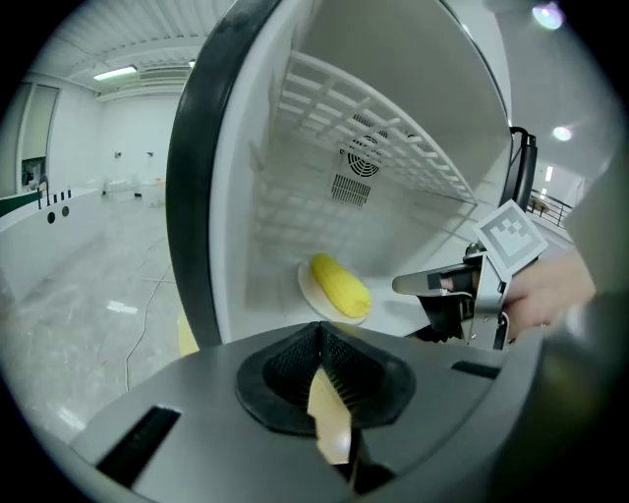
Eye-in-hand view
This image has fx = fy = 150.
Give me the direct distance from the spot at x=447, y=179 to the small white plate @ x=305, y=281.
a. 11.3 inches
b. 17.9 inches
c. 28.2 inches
a.
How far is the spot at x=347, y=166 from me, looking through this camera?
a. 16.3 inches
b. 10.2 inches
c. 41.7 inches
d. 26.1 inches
b.
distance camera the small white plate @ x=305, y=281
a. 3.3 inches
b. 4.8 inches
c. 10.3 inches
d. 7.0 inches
c.
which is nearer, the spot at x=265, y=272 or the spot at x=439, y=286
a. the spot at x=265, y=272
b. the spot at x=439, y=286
b.
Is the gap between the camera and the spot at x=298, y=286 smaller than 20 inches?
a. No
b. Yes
b.
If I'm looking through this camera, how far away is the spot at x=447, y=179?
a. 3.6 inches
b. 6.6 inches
b.
